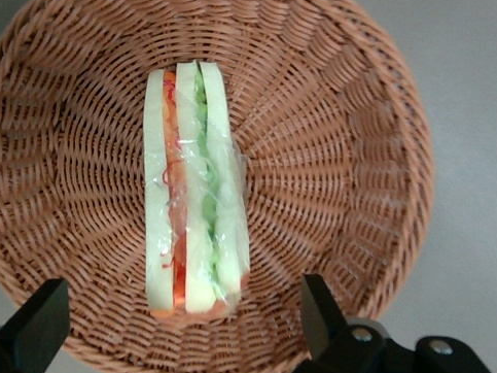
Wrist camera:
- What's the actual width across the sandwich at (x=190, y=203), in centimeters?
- 5.7 centimeters
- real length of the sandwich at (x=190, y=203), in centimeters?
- 15.8 centimeters
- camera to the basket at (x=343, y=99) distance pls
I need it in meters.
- 0.276 meters
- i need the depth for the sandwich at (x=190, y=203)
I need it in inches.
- 8.8 inches
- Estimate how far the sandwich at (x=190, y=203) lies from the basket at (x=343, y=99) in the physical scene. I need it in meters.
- 0.129 meters
